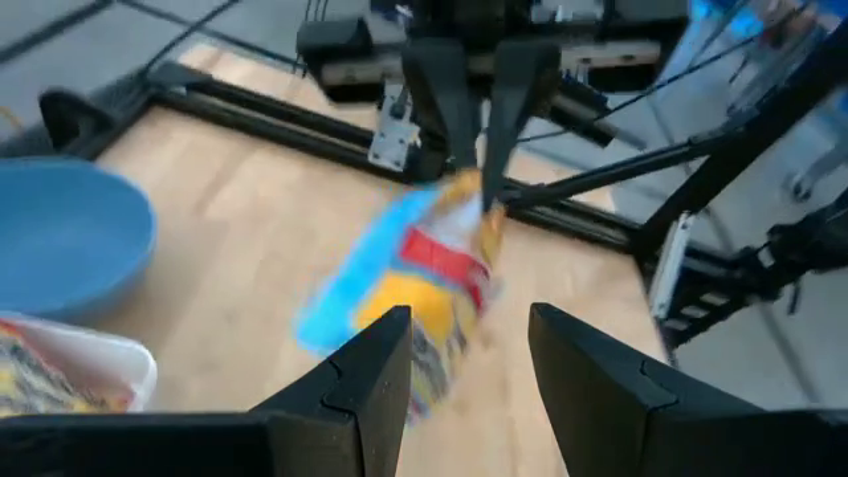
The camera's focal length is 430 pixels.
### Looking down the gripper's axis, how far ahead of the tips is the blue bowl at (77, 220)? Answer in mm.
265 mm from the fingertips.

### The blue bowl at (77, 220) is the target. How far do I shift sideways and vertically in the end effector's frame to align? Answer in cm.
Move the gripper 32 cm to the left and 5 cm down.

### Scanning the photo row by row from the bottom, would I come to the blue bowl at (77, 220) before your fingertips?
No.

